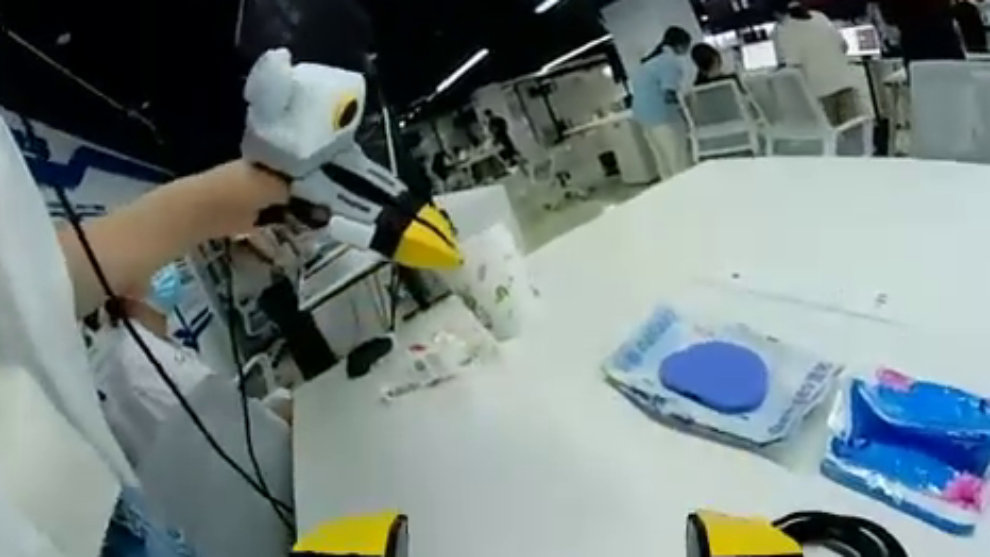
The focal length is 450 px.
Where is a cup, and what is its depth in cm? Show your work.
Location: (493, 285)
Edges: (469, 238), (518, 335)
Size in pixels = √((518 − 469)² + (335 − 238)²) = 109 px
True size ≈ 8.2 cm
Distance from the camera = focal length × true size / size in pixels = 450 × 8.2 / 109 = 33.9 cm
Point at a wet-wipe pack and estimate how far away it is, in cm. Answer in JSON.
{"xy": [723, 381], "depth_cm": 35.7}
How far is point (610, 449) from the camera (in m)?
0.358
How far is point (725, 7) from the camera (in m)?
2.701
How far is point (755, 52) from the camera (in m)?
2.801
